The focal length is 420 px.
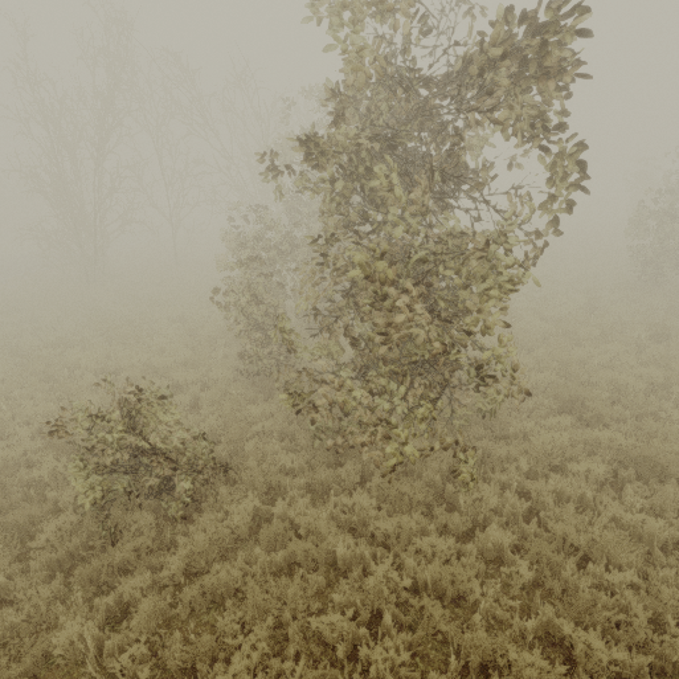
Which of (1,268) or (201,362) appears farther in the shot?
(1,268)

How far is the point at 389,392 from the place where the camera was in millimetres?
5998

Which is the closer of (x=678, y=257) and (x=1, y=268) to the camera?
(x=678, y=257)

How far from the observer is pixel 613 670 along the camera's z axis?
4.28 meters

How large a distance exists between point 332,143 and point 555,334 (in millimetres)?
10785

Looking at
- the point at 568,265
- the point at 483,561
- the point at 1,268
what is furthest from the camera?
the point at 1,268

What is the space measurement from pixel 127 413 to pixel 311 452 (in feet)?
10.3

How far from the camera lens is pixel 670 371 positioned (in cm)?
998

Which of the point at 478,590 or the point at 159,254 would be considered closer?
the point at 478,590

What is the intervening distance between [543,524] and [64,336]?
14.4m

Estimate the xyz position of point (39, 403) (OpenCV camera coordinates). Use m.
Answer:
(-7.21, 1.54, 10.01)

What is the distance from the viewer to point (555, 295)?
17386mm

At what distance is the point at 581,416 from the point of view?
9111mm

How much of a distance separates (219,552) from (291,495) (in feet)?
4.76

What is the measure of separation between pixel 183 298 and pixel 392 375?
15.4 meters

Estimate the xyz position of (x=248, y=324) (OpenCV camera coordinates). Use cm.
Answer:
(-225, -34, 1038)

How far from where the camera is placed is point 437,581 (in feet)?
17.3

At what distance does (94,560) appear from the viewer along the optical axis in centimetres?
573

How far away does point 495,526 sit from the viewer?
598 cm

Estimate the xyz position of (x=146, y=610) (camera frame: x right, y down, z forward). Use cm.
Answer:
(-224, 315, 480)

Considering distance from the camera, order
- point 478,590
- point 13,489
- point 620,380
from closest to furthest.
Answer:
1. point 478,590
2. point 13,489
3. point 620,380

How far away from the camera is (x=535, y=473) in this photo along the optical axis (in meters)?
7.39
